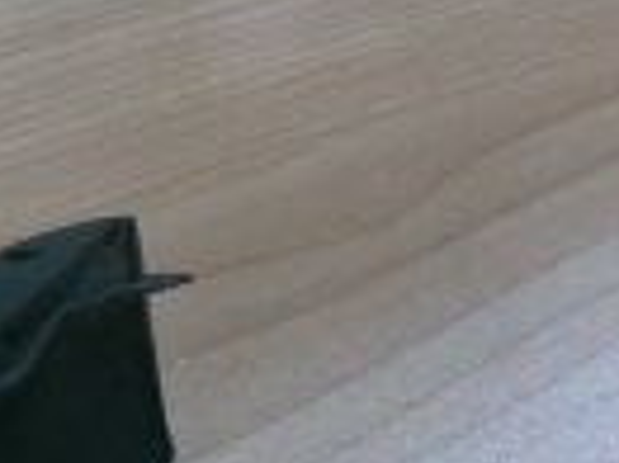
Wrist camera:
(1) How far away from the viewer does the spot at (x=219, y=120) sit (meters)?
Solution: 0.165 meters.
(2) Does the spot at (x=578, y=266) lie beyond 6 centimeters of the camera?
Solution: Yes.
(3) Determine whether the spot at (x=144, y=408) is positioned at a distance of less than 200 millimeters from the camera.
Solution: Yes.
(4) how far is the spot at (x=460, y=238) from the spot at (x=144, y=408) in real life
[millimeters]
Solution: 66 millimeters.
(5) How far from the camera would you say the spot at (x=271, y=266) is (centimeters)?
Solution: 14.9 centimeters.
